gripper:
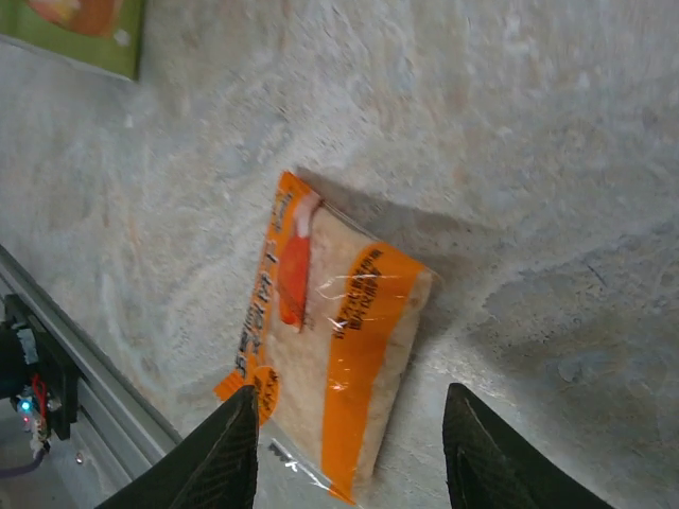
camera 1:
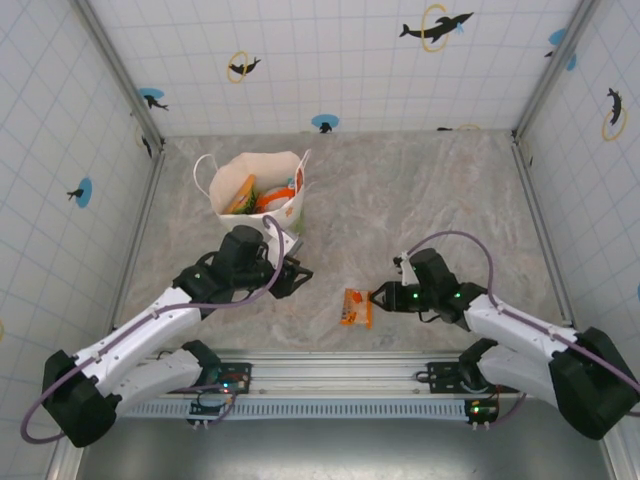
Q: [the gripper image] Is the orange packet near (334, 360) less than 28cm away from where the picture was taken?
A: Yes.
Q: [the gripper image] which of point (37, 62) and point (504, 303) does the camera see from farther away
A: Point (37, 62).
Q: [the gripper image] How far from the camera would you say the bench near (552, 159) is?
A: Roughly 10.0cm.
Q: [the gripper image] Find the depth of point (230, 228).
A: Roughly 18.8cm.
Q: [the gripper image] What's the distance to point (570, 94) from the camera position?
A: Roughly 9.7cm.
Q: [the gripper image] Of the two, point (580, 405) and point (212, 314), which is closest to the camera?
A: Point (580, 405).
